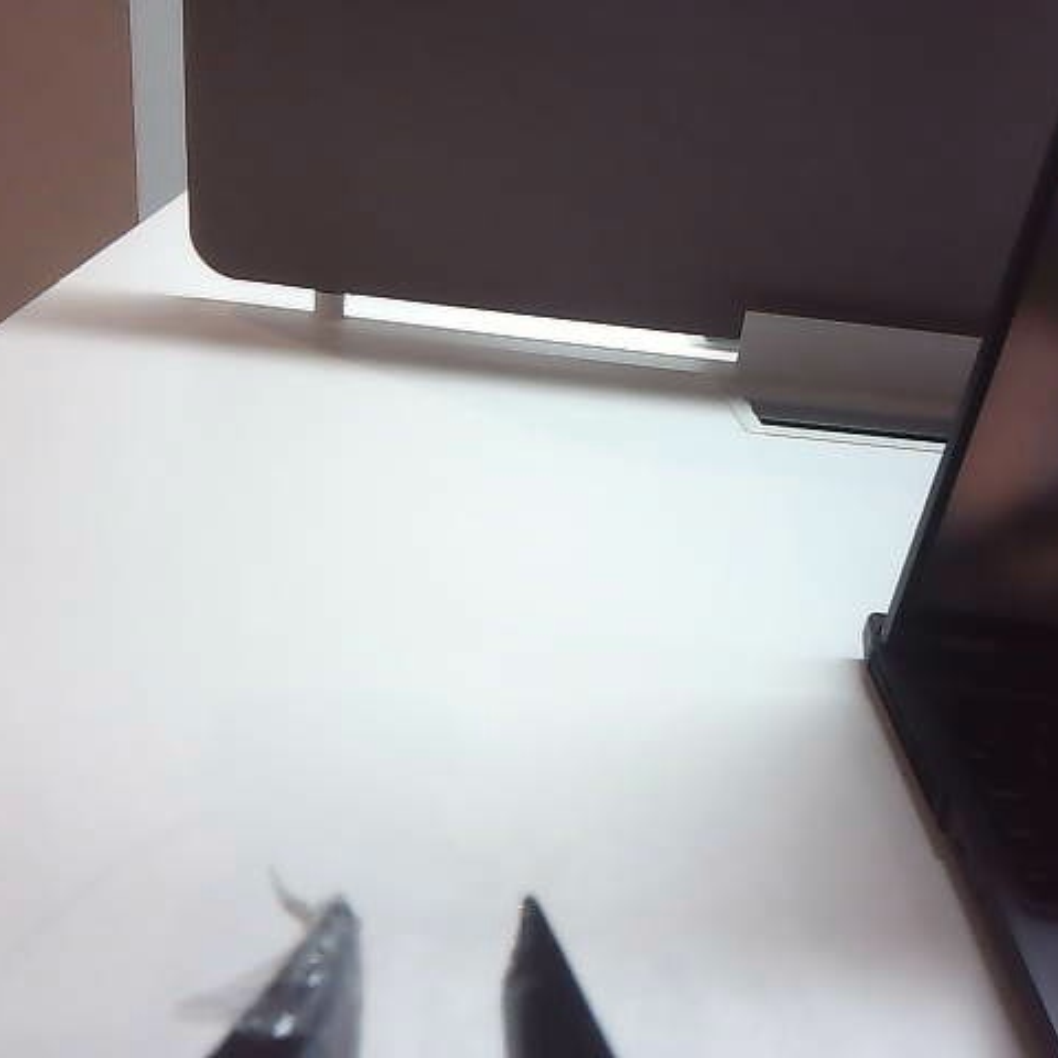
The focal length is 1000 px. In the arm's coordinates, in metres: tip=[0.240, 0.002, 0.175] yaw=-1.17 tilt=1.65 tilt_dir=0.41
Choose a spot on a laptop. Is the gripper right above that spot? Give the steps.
Laptop: at (1043, 655)
Going straight down, the gripper lands: below the image
Gap right in the image ≈ 0.233 m
Gap up in the image ≈ 0.287 m
Image right, in the arm's axes = (cos(yaw), sin(yaw)) = (cos(-1.17), sin(-1.17)) = (0.390, -0.921)
Image up, in the arm's axes = (-sin(yaw), cos(yaw)) = (0.921, 0.390)
Move = gap right × image right + gap up × image up = 0.233 × (0.390, -0.921) + 0.287 × (0.921, 0.390) = (0.355, -0.103) m
Target = tip + move = (0.240, 0.002) + (0.355, -0.103) = (0.595, -0.101) m
Length of the move = √(0.355² + (-0.103)²) = 0.370 m
Lined up (within 0.02 m)? 0.370 ≥ 0.02, so no
